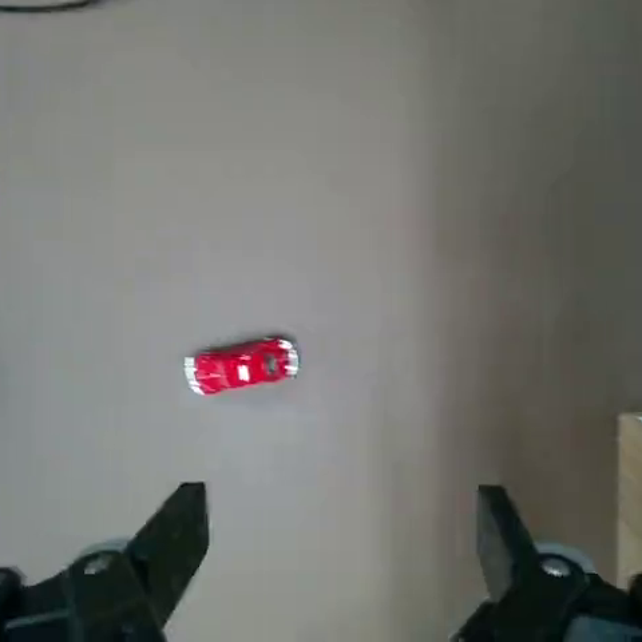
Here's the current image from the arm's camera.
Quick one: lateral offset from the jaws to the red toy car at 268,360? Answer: Estimate: 10.9 cm to the left.
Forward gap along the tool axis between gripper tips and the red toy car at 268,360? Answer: 39.3 cm ahead.
